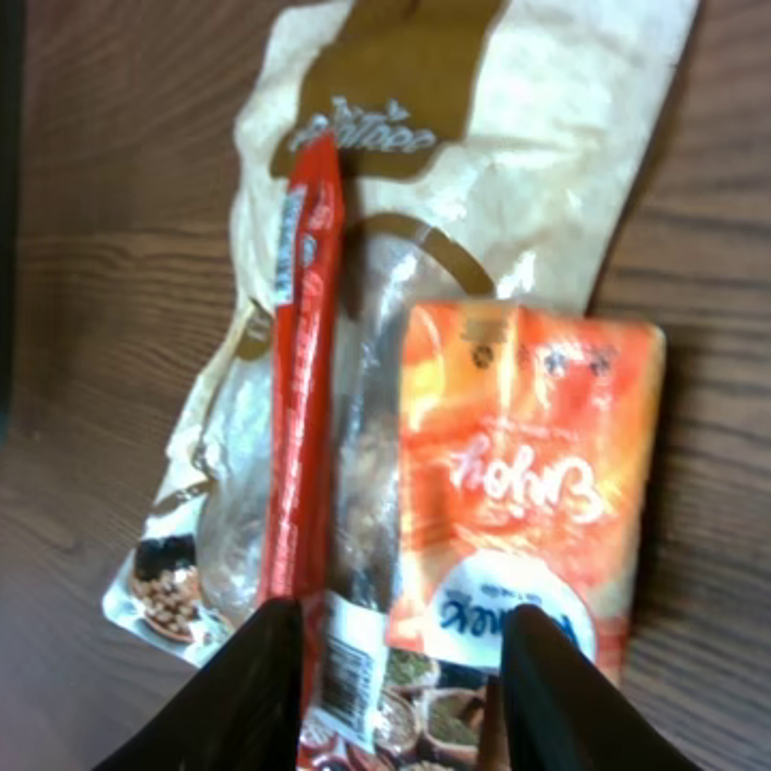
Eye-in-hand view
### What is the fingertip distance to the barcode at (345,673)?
0.091m

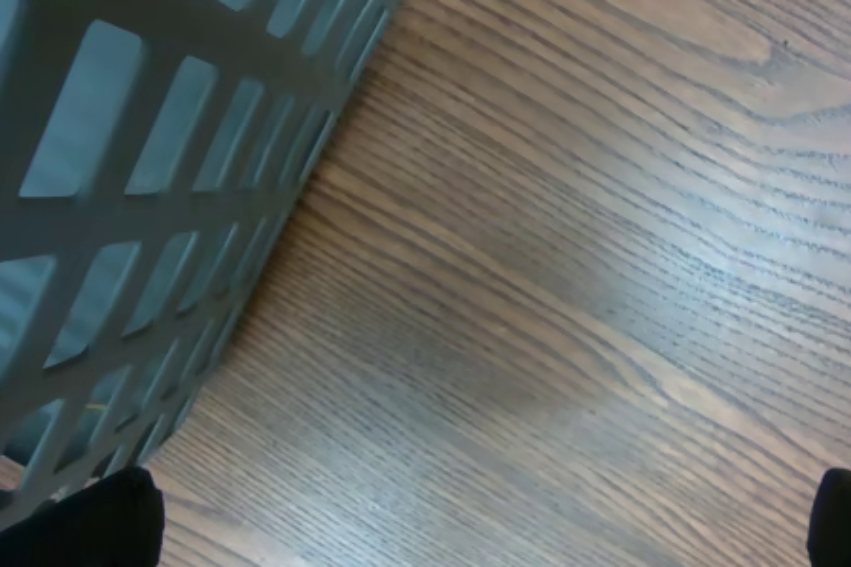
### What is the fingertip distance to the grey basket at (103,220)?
0.079m

